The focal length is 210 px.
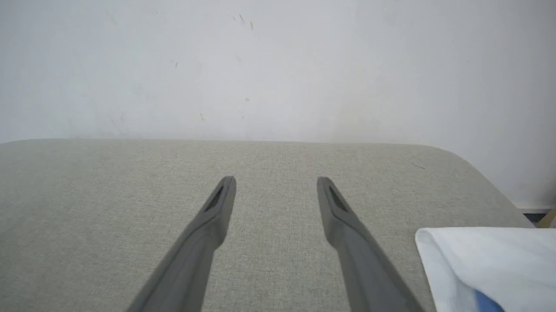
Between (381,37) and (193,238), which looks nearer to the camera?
(193,238)

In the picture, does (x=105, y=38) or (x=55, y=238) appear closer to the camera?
(x=55, y=238)

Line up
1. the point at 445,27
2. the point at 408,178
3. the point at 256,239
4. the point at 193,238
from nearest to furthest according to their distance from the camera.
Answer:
1. the point at 193,238
2. the point at 256,239
3. the point at 408,178
4. the point at 445,27

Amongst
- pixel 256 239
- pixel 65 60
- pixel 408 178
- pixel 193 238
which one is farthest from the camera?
pixel 65 60

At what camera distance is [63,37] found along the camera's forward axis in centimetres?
49.2

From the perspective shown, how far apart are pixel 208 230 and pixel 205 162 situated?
0.986 feet

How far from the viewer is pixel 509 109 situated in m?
0.478

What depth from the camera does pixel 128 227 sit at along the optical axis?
0.816 ft

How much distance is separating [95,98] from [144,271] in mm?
602

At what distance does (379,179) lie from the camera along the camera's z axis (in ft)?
0.978

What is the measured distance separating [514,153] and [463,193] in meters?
0.474

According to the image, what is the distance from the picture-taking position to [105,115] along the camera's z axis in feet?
1.948

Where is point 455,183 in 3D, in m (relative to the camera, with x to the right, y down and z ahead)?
(0.245, 0.014, 0.292)

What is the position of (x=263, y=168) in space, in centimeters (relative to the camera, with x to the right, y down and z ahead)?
(-2.4, -0.8, 33.3)

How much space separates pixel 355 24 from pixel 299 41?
0.379 ft

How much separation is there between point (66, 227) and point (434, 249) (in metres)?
0.416

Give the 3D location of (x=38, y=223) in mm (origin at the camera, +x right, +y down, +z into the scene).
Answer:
(-305, 64, 258)

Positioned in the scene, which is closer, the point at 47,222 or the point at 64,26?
the point at 47,222

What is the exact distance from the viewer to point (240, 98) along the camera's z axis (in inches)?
20.78

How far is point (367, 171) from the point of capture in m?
0.314

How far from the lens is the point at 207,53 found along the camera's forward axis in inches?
19.07

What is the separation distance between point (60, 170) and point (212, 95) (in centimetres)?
33.4

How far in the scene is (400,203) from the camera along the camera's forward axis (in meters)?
0.261
